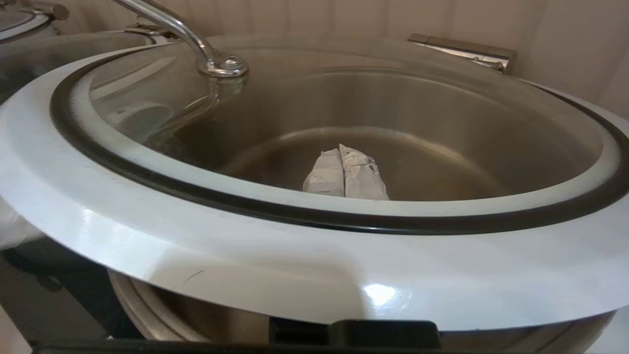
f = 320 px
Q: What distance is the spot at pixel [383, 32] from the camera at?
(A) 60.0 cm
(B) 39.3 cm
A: (B) 39.3 cm
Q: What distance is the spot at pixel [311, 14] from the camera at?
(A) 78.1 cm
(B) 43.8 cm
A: (B) 43.8 cm
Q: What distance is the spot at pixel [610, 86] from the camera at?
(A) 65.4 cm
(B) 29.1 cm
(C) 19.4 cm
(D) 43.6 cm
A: (B) 29.1 cm
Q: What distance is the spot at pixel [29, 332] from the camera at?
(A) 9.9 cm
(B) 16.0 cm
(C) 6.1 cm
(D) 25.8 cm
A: (D) 25.8 cm
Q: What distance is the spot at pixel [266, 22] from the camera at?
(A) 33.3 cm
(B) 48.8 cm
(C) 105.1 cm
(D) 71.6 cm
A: (B) 48.8 cm
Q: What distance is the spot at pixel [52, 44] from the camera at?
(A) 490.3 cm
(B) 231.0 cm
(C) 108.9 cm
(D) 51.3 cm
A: (D) 51.3 cm
